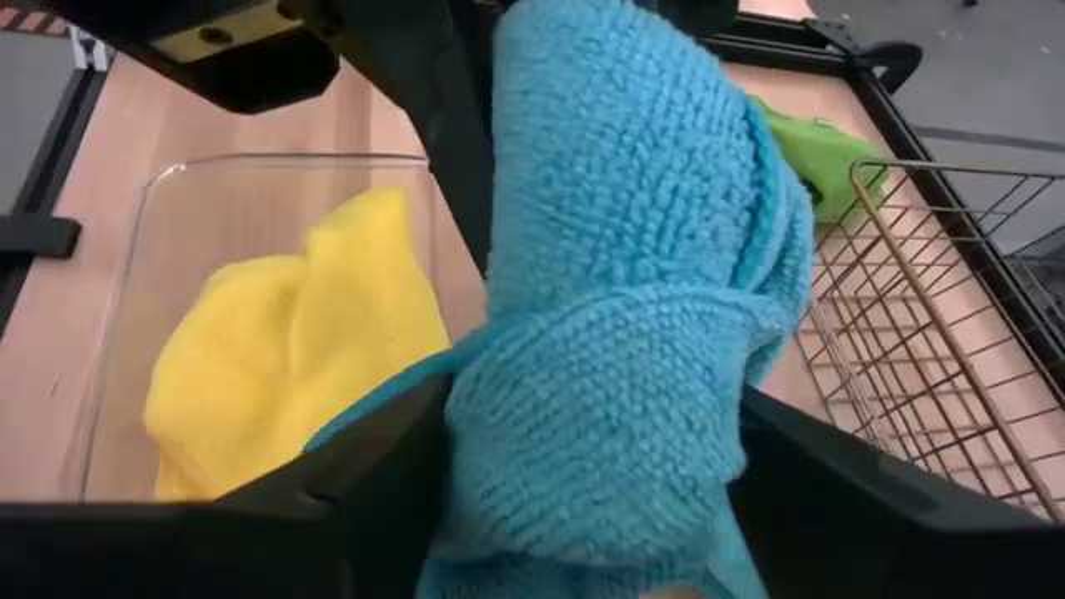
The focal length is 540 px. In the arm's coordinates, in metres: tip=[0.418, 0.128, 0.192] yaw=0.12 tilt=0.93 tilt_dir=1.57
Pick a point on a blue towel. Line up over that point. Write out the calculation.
Blue towel: at (653, 227)
Where the gripper would land: (588, 393)
Error right in the picture ~ -0.003 m
Error up in the picture ~ 0.003 m
Picture right, in the arm's axes = (cos(yaw), sin(yaw)) = (cos(0.12), sin(0.12)) = (0.993, 0.120)
Picture up, in the arm's axes = (-sin(yaw), cos(yaw)) = (-0.120, 0.993)
Move = error right * picture right + error up * picture up = -0.003 * (0.993, 0.120) + 0.003 * (-0.120, 0.993) = (-0.003, 0.003) m
Goal = tip + move = (0.418, 0.128) + (-0.003, 0.003) = (0.415, 0.131) m
Length of the move = sqrt((-0.003)**2 + 0.003**2) = 0.004 m
Lined up to begin with (within 0.02 m)? 0.004 < 0.02, so yes
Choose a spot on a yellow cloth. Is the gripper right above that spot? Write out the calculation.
Yellow cloth: at (305, 325)
Where the gripper would land: (588, 393)
Error right in the picture ~ -0.090 m
Error up in the picture ~ 0.067 m
Picture right, in the arm's axes = (cos(yaw), sin(yaw)) = (cos(0.12), sin(0.12)) = (0.993, 0.120)
Picture up, in the arm's axes = (-sin(yaw), cos(yaw)) = (-0.120, 0.993)
Move = error right * picture right + error up * picture up = -0.090 * (0.993, 0.120) + 0.067 * (-0.120, 0.993) = (-0.097, 0.056) m
Goal = tip + move = (0.418, 0.128) + (-0.097, 0.056) = (0.321, 0.184) m
Length of the move = sqrt((-0.097)**2 + 0.056**2) = 0.112 m
Lined up (within 0.02 m)? 0.112 >= 0.02, so no
